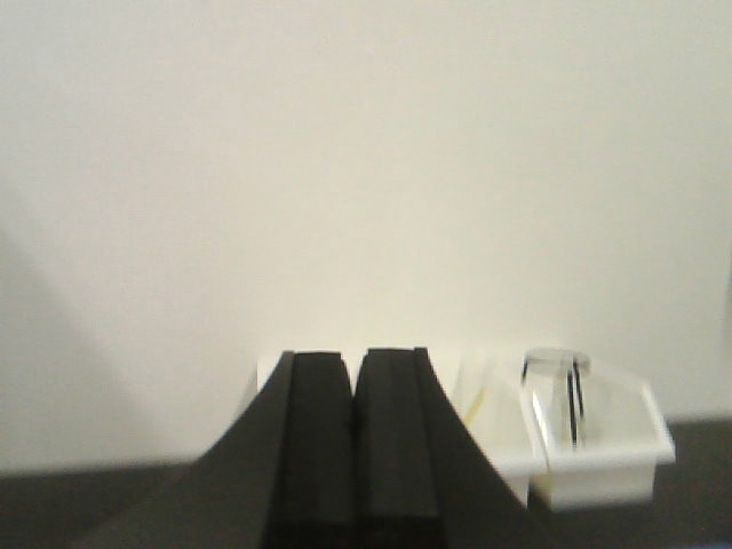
| sensor-to-pixel (214, 212) distance | 78 centimeters |
| pixel (693, 73) camera range | 90 centimeters |
| pixel (297, 400) camera depth | 10 centimeters |
| depth reading for pixel (71, 453) | 76 centimeters |
